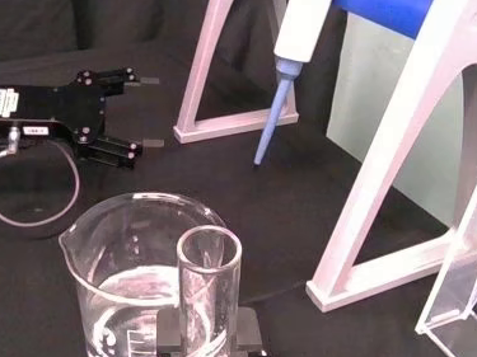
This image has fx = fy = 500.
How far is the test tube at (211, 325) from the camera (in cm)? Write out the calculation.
True size ≈ 1.5 cm
Endpoints: (181, 325), (234, 325)
Size in the image = 234 - 181 = 53 px
Distance = focal length × true size / size in the image = 500 × 1.5 / 53 = 14.2 cm
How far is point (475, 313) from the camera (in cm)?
38.9
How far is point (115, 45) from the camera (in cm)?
89.8
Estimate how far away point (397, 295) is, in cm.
41.0
